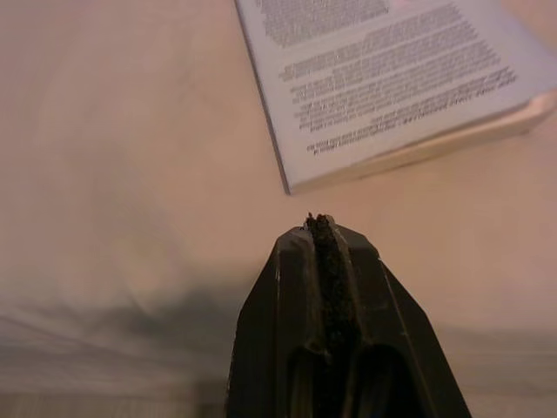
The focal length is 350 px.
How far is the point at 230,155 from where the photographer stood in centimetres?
20.4

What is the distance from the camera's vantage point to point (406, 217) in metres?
0.176

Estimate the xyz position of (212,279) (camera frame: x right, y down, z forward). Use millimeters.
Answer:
(-34, 38, 179)

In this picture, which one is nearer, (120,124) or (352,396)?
(352,396)

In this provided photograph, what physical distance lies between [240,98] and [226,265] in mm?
106

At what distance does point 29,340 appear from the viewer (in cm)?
20.9

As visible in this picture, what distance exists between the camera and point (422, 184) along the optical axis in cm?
18.1

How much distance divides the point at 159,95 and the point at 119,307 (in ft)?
0.441

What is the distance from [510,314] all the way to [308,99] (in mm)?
151

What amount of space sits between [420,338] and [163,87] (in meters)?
0.222

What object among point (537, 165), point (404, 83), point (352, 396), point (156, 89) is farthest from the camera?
point (156, 89)

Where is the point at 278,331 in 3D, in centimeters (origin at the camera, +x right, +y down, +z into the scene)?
(0.0, 2.2, 6.2)

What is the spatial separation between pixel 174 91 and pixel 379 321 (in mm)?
210

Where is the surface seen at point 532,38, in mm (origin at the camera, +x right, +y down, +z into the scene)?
(146, -96, 198)

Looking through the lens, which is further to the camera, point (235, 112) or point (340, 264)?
point (235, 112)

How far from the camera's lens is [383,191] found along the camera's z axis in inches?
7.20

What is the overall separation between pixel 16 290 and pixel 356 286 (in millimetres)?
203

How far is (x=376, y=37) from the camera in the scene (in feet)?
0.703

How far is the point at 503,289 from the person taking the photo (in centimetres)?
15.8

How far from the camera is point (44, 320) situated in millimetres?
193

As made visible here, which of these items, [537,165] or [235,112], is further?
[235,112]

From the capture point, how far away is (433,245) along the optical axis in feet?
0.554

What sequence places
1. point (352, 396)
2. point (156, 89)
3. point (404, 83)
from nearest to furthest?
point (352, 396) → point (404, 83) → point (156, 89)
